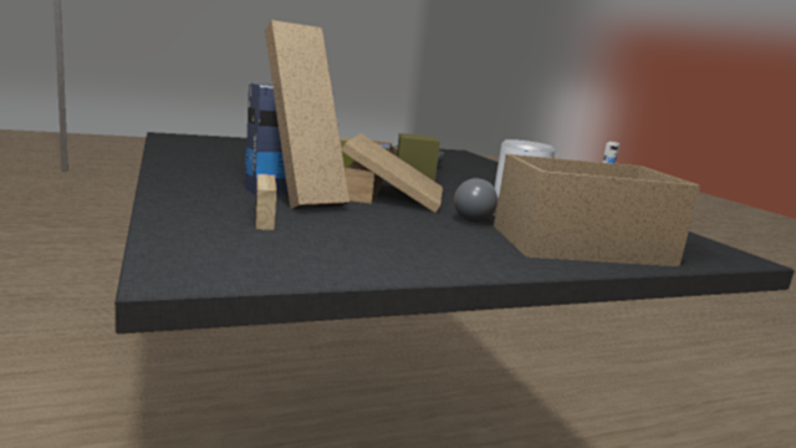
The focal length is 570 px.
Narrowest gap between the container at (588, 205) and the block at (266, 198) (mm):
287 millimeters
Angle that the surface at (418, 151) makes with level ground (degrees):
90°
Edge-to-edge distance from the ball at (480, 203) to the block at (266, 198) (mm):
241 millimeters
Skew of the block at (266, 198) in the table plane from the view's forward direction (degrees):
15°
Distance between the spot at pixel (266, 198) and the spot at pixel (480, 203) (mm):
279 millimeters
